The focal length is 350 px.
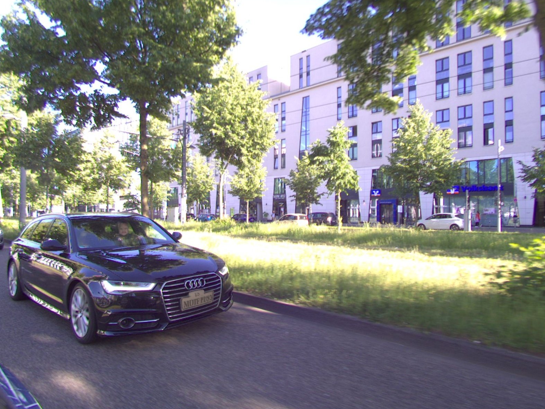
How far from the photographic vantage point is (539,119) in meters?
32.7

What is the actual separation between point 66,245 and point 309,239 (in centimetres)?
1199

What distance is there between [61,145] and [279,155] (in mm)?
39719

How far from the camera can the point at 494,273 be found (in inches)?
287

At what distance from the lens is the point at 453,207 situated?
38.1 m

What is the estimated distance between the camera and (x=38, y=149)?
16405 mm

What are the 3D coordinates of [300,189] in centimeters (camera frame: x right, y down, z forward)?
(270, -139, 3340)

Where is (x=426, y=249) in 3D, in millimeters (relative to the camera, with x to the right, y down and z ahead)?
(5777, 1656, 12886)

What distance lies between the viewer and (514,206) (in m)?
34.2

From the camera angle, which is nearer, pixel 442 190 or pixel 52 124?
pixel 52 124

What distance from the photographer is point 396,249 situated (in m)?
12.4

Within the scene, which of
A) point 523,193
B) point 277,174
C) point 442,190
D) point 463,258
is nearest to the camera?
point 463,258

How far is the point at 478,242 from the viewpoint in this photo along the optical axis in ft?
42.7

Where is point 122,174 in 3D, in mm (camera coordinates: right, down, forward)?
(-16698, -3249, 38915)

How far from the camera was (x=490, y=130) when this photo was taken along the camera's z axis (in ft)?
118

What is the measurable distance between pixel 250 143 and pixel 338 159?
778 centimetres

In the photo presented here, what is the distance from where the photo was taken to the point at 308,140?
5522cm

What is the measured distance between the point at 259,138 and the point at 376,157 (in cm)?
2371

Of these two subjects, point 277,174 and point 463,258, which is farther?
point 277,174

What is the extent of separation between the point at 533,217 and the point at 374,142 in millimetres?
18842

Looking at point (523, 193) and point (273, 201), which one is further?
point (273, 201)

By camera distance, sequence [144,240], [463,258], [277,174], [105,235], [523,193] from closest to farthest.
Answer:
[144,240] → [105,235] → [463,258] → [523,193] → [277,174]

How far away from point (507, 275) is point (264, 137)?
19.8 meters
